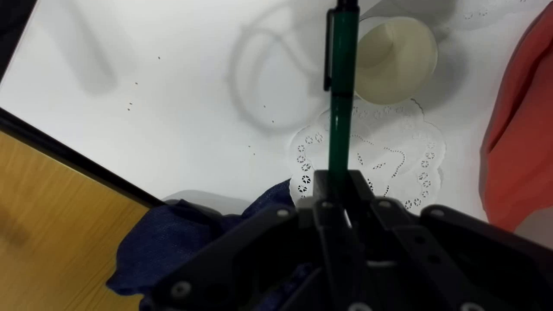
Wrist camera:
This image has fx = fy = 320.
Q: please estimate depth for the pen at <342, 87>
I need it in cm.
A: about 14.4 cm
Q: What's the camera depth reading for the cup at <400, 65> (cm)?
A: about 31.0 cm
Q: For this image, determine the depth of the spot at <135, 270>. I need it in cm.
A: about 49.2 cm
